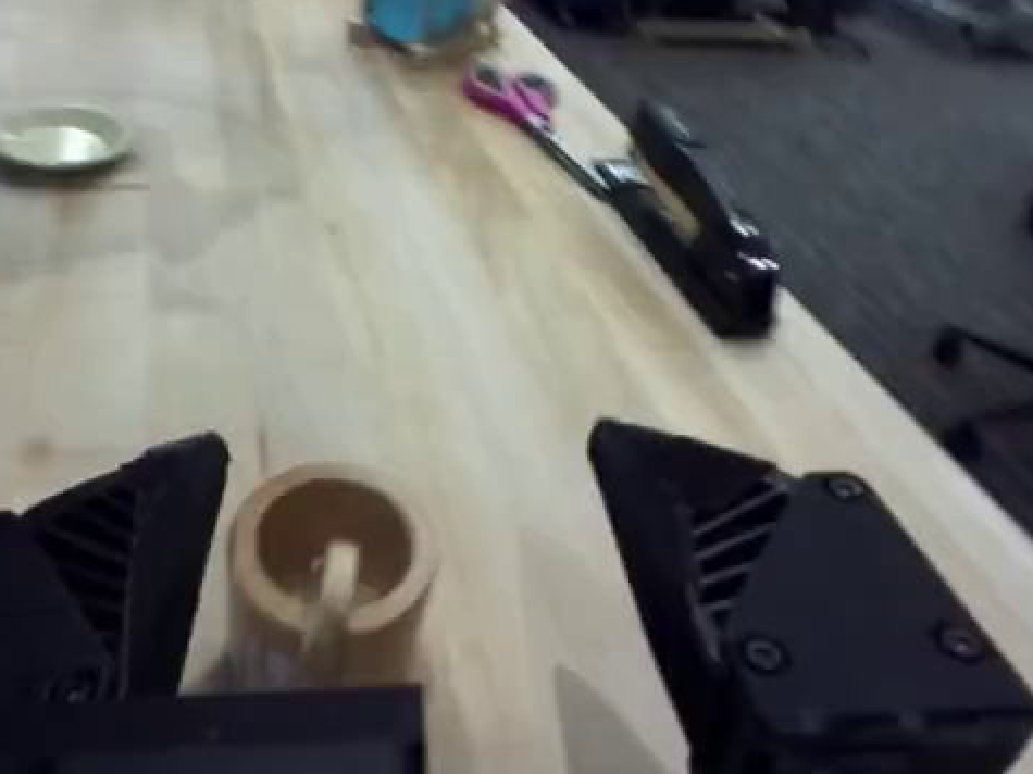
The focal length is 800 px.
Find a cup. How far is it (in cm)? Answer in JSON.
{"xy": [362, 559], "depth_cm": 24.8}
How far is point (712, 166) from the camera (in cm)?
46.5
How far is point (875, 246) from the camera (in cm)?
246.1
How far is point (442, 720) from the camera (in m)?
0.247
